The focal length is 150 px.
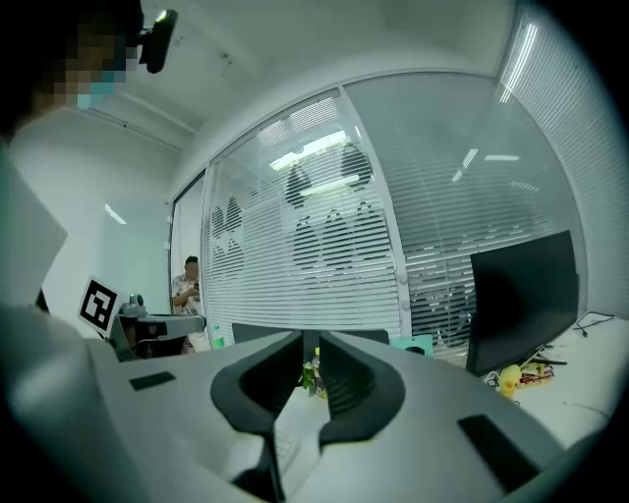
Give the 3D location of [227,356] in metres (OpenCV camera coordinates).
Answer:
(-0.043, 0.050, 0.059)

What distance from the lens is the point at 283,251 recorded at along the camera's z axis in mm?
722

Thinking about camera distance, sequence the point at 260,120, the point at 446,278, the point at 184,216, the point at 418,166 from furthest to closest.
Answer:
the point at 184,216 → the point at 260,120 → the point at 418,166 → the point at 446,278

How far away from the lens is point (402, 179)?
51.7 cm

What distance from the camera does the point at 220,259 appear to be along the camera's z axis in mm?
892

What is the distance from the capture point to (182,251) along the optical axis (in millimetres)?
1329

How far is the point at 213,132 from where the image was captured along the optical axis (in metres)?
1.120

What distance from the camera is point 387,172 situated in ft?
1.769

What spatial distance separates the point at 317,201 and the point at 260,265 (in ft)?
1.447

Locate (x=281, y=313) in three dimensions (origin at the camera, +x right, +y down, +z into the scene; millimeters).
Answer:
(-163, 288, 687)

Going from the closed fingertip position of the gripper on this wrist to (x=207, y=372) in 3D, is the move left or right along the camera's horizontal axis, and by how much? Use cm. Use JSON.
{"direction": "left", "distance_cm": 3.6}

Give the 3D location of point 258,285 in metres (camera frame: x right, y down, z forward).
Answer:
(-0.299, 0.163, 0.756)

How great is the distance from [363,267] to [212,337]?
1085mm

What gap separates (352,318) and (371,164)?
64.6 cm

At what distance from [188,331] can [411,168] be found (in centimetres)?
82.2

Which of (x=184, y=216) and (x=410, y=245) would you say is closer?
(x=410, y=245)

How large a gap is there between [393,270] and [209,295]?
1119mm

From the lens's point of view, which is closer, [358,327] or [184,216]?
[358,327]

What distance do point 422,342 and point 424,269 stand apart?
0.847 ft

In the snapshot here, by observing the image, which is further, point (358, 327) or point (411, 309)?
point (358, 327)

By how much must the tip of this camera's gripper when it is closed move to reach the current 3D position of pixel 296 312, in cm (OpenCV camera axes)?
(-8.0, 21.5, 55.1)

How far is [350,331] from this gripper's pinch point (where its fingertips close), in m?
0.466

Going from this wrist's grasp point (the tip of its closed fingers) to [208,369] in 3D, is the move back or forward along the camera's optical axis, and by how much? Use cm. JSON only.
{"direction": "back", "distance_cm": 6.2}

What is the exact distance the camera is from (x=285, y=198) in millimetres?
744

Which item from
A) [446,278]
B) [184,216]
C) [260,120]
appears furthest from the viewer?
[184,216]

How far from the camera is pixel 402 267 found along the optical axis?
475mm

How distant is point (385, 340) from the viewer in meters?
0.440
